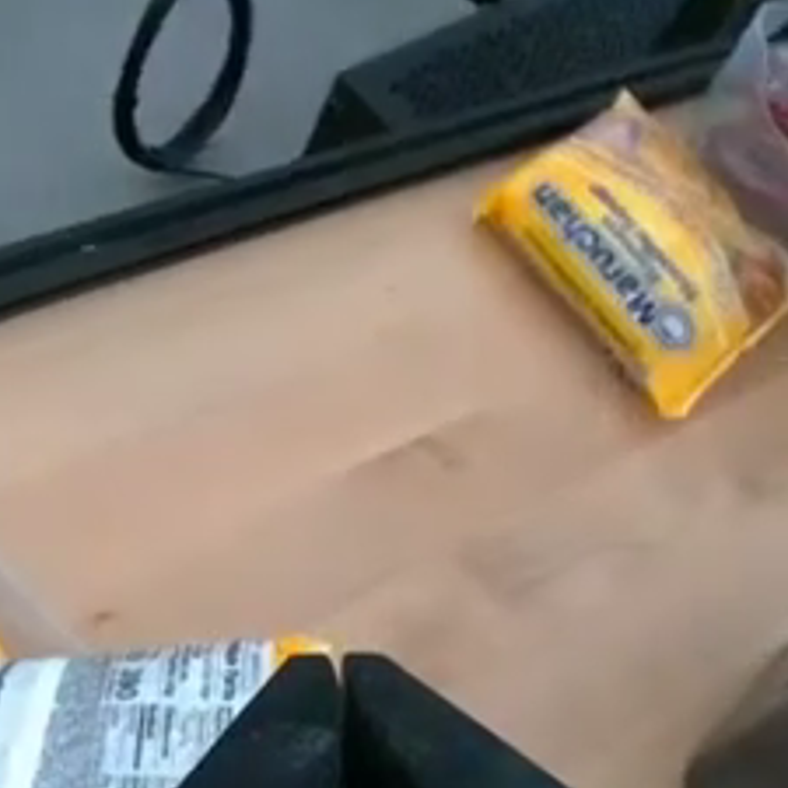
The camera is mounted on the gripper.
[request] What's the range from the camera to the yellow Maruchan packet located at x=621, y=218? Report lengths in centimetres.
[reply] about 51.1 cm
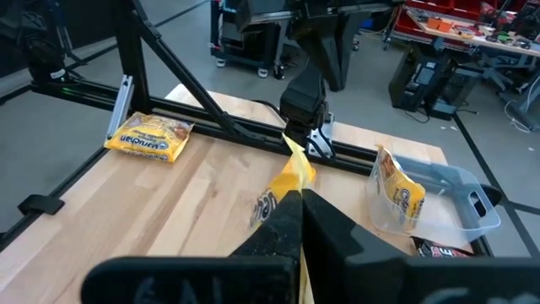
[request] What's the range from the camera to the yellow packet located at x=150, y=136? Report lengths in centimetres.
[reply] about 54.3 cm
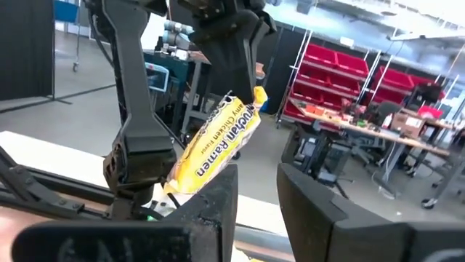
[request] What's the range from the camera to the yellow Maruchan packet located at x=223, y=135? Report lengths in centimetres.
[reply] about 20.5 cm
